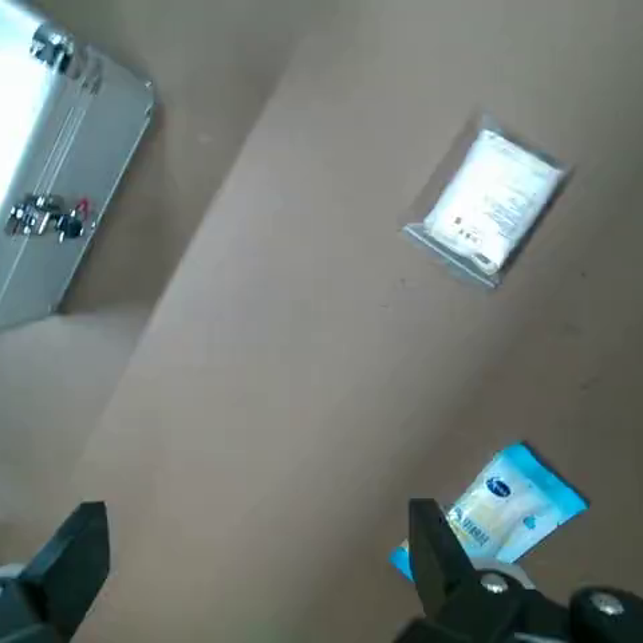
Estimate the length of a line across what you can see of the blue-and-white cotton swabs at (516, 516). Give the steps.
Physical span ~ 8.9 cm
Edges: (477, 477), (539, 540)
Apparent span = sqrt((539 - 477)**2 + (540 - 477)**2) = 88 px
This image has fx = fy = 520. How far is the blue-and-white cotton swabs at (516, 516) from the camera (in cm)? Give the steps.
Depth = focal length * physical span / apparent span = 520 * 8.9 / 88 = 52.6 cm
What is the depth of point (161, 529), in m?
0.564
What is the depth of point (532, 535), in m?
0.498
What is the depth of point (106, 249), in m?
0.507
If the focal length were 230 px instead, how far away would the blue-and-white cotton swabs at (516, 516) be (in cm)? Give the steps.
Depth = focal length * physical span / apparent span = 230 * 8.9 / 88 = 23.3 cm
